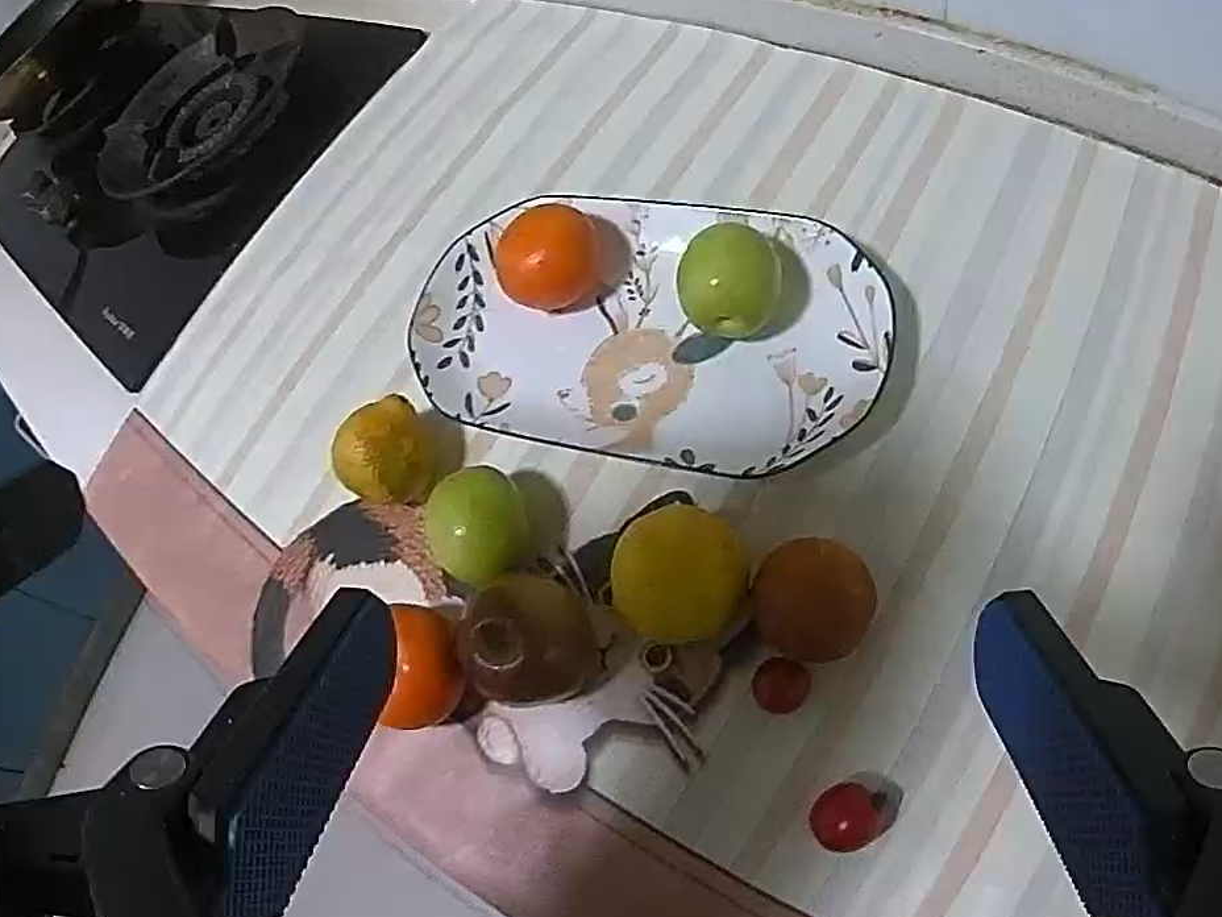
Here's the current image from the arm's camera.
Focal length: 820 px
Would the gripper need to open less wide for the floral plate at (624, 377) than for the orange at (552, 247)?
1. no
2. yes
Answer:
1.
If held right in front of the wrist camera, which would block less of the view, the floral plate at (624, 377) or the orange at (552, 247)?
1. the floral plate
2. the orange
Answer:
2.
